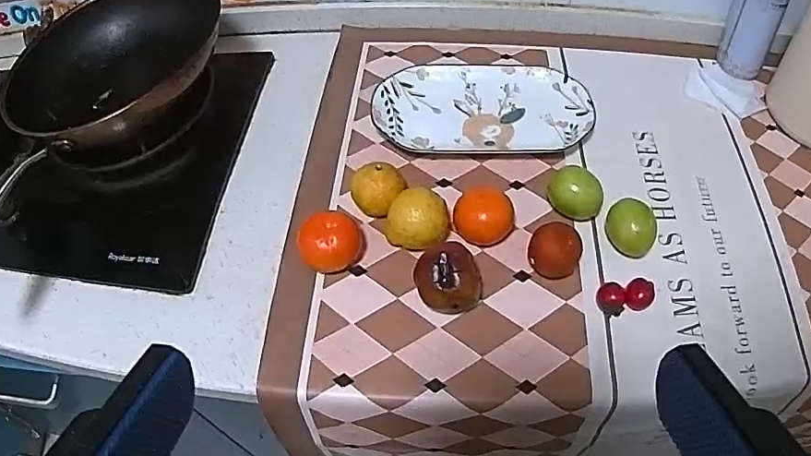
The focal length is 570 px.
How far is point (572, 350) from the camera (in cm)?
49.4
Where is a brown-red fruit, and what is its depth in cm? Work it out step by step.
Pixel: (554, 246)
Endpoints: (544, 277), (564, 223)
Span in pixels = sqrt((564 - 544)**2 + (277 - 223)**2) = 58 px
Real span ~ 5.6 cm
Depth = focal length * real span / span in pixels = 570 * 5.6 / 58 = 55.0 cm
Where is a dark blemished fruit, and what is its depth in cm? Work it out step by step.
Pixel: (446, 278)
Endpoints: (434, 248), (461, 310)
Span in pixels = sqrt((461 - 434)**2 + (310 - 248)**2) = 68 px
Real span ~ 6.1 cm
Depth = focal length * real span / span in pixels = 570 * 6.1 / 68 = 51.1 cm
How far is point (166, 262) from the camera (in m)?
0.556
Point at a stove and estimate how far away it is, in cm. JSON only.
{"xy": [68, 185], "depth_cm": 62.9}
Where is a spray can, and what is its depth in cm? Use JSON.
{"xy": [761, 3], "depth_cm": 64.9}
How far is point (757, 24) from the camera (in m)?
0.674
